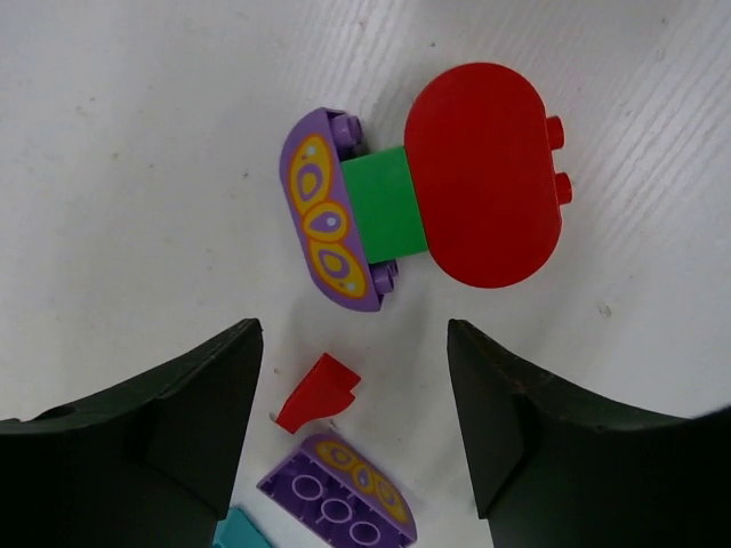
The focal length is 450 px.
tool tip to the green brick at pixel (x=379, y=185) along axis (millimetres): 20
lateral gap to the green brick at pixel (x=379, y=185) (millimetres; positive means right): +9
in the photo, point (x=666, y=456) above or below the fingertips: below
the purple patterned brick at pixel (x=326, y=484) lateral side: left
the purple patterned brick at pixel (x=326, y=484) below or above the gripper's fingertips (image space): below
